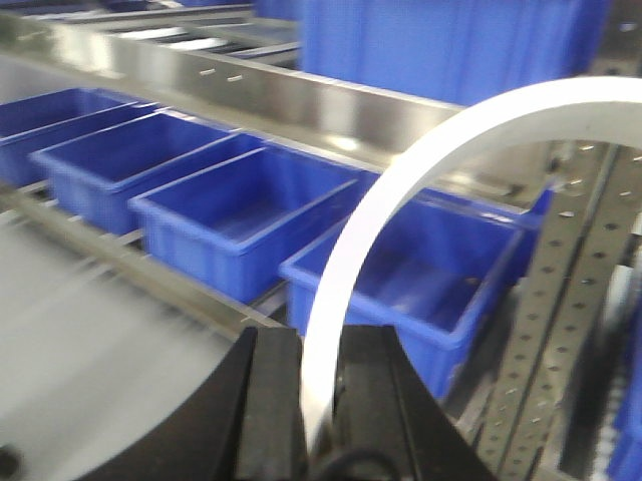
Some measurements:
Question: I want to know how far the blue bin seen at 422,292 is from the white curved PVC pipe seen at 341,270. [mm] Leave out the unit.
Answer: 1092

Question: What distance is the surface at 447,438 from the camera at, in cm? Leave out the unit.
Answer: 7.5

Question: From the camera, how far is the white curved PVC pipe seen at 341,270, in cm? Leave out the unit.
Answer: 11.6

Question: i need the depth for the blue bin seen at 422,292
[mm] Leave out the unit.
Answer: 1165

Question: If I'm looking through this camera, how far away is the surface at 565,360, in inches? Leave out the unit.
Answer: 34.3

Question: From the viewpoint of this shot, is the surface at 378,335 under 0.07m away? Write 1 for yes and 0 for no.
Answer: 0

